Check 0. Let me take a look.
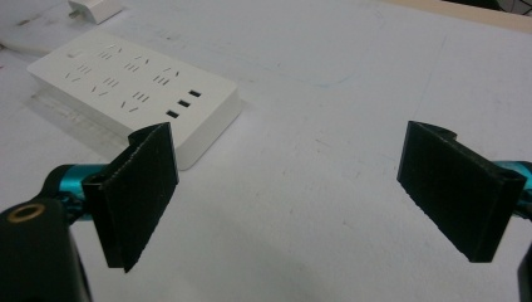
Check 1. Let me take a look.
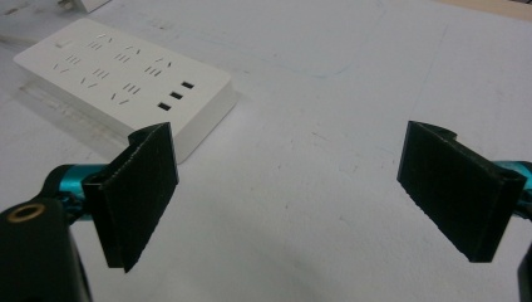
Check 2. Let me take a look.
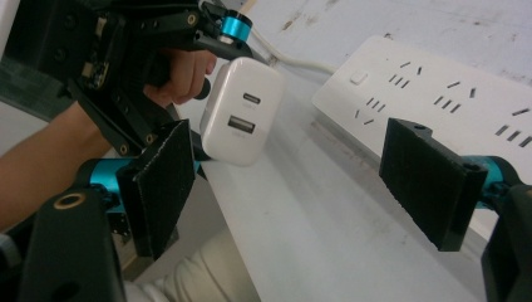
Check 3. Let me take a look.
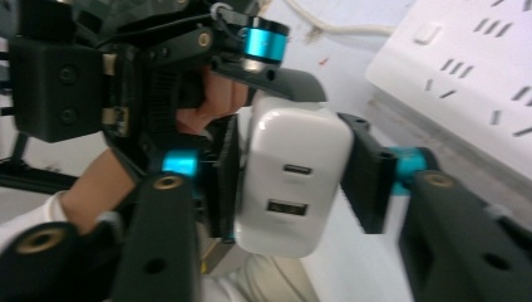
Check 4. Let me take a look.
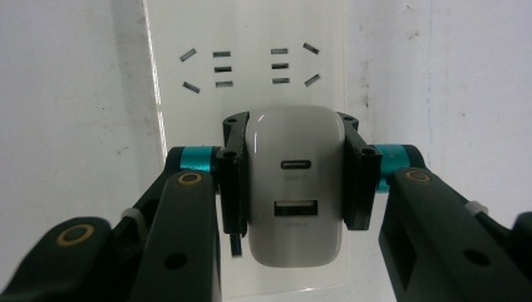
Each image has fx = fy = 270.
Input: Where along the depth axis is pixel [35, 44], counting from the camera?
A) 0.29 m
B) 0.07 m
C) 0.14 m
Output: C) 0.14 m
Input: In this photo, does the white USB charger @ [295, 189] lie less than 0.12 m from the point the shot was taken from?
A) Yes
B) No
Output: A) Yes
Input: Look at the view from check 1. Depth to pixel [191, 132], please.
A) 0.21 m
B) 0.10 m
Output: A) 0.21 m
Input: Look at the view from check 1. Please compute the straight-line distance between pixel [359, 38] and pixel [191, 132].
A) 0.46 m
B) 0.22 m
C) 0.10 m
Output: B) 0.22 m
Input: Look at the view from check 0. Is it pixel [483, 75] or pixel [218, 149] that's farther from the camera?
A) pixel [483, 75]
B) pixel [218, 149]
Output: A) pixel [483, 75]
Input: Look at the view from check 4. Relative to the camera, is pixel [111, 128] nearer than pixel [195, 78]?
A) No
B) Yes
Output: A) No
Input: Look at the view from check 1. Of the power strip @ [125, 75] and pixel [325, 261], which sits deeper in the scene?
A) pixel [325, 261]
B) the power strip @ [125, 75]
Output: B) the power strip @ [125, 75]
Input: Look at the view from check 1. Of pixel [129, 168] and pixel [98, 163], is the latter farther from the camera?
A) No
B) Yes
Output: B) Yes
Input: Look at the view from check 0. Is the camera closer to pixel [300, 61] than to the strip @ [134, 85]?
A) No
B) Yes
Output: A) No
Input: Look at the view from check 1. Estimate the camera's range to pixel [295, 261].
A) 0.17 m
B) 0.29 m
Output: A) 0.17 m
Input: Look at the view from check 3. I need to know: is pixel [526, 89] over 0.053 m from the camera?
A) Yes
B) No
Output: A) Yes
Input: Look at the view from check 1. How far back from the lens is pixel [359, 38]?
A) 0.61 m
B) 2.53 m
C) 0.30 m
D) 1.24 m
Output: C) 0.30 m
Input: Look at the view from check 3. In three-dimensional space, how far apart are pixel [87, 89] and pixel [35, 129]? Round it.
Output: 0.03 m
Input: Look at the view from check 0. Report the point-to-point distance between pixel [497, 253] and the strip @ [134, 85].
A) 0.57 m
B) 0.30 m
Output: B) 0.30 m
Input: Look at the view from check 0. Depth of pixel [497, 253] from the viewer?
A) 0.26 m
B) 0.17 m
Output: B) 0.17 m
